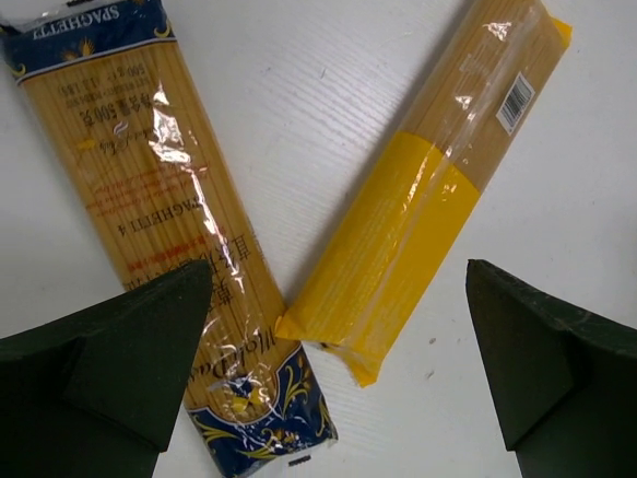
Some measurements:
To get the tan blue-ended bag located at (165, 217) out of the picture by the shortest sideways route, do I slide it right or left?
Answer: Left
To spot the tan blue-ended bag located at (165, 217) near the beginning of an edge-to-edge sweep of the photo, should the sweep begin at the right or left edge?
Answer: Left
